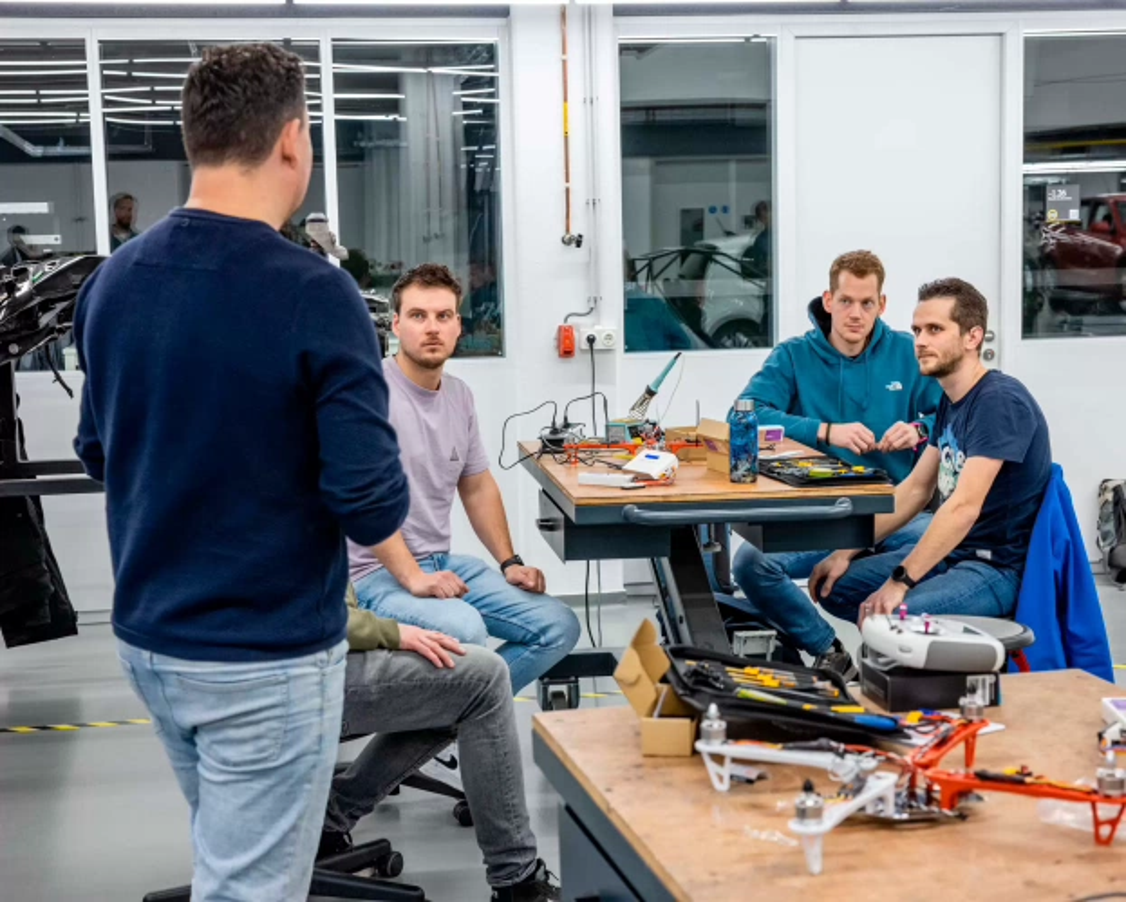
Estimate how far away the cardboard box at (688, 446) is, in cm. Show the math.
Edges: (665, 444), (705, 444)
Real span: about 10.2 cm
Span in the image = 705 - 665 = 40 px
Focal length: about 1360 px
Distance from the camera = focal length * real span / span in the image = 1360 * 10.2 / 40 = 346.8 cm
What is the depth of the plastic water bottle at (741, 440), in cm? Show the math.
Edges: (742, 396), (743, 482)
Real span: about 19.3 cm
Span in the image = sqrt((743 - 742)^2 + (482 - 396)^2) = 86 px
Distance from the camera = focal length * real span / span in the image = 1360 * 19.3 / 86 = 305.2 cm
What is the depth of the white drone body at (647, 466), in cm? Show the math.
Edges: (623, 465), (674, 473)
Real span: about 11.9 cm
Span in the image = sqrt((674 - 623)^2 + (473 - 465)^2) = 52 px
Distance from the camera = focal length * real span / span in the image = 1360 * 11.9 / 52 = 311.2 cm
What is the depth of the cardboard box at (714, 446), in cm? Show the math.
Edges: (712, 419), (714, 470)
Real span: about 12.1 cm
Span in the image = sqrt((714 - 712)^2 + (470 - 419)^2) = 51 px
Distance from the camera = focal length * real span / span in the image = 1360 * 12.1 / 51 = 322.7 cm
